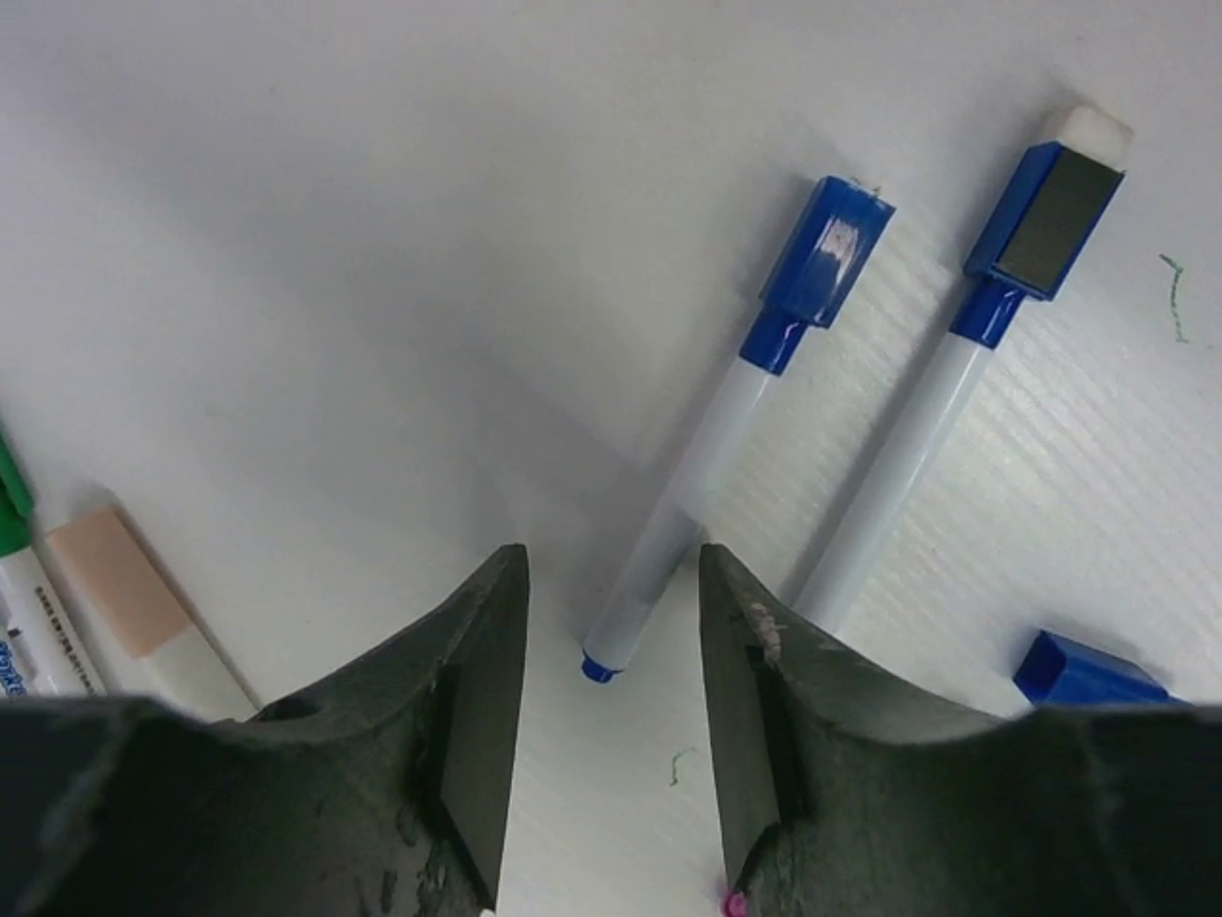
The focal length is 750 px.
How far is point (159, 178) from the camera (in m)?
0.13
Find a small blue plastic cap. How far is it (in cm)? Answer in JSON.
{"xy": [1062, 669], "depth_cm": 14.5}
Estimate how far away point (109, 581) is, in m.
0.15
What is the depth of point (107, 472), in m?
0.15
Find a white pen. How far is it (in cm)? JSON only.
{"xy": [837, 230], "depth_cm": 12.1}
